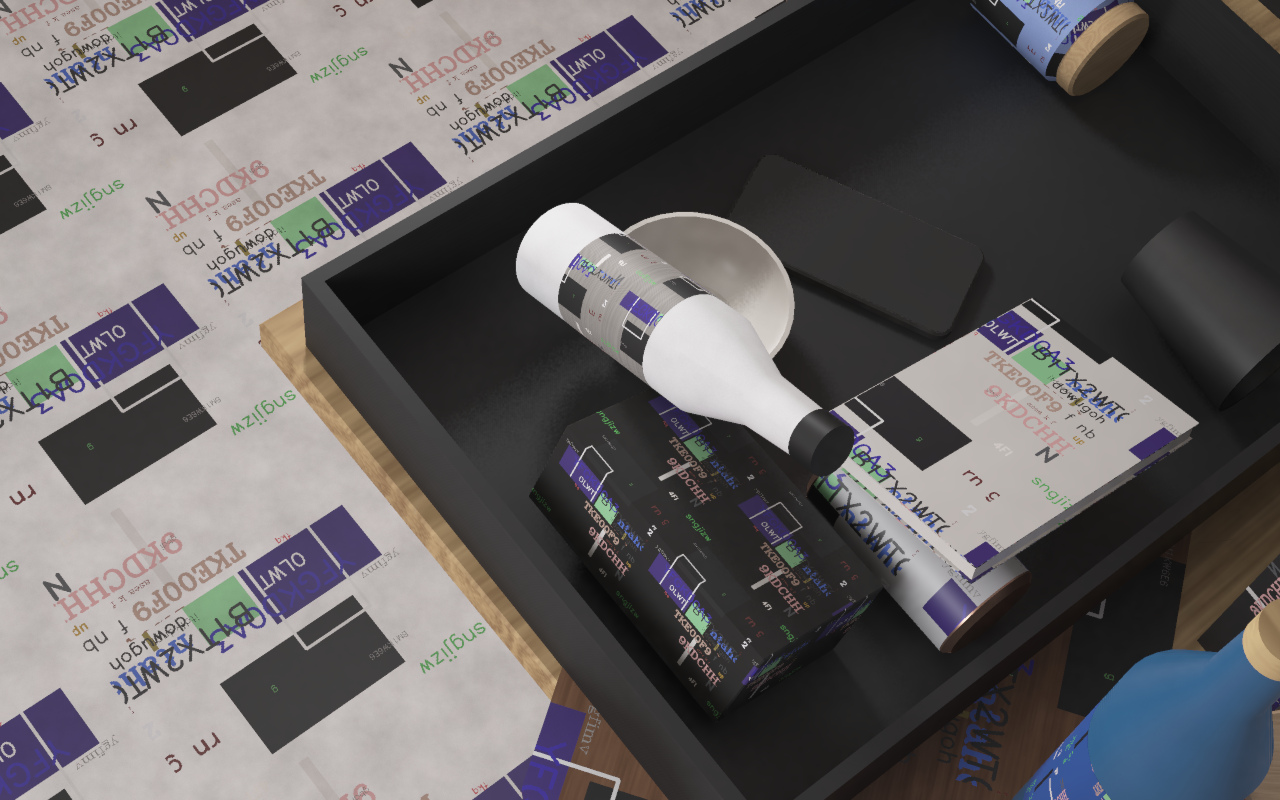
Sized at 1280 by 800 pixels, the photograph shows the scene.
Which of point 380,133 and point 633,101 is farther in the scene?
point 380,133

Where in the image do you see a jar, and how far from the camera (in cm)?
[1069, 36], 125.8 cm

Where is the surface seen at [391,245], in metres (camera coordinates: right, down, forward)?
(-0.140, -0.087, 1.113)

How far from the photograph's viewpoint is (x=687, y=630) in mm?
1028

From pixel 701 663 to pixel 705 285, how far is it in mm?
270

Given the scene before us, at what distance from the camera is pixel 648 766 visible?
1.047 meters

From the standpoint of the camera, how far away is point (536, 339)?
117.4 cm

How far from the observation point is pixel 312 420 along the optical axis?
2189 millimetres

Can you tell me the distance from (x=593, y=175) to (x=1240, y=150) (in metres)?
0.437

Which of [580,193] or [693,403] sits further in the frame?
[580,193]

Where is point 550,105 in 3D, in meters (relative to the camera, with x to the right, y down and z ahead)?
(-0.111, -0.364, 2.436)

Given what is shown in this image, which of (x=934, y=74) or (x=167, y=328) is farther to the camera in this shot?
(x=167, y=328)

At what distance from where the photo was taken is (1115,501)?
1.166m

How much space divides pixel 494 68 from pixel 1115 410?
1.480 meters

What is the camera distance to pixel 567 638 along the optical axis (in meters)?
1.044

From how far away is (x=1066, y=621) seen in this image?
1091mm

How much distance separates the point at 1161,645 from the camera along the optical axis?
112.6 cm

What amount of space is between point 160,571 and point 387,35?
76.4cm
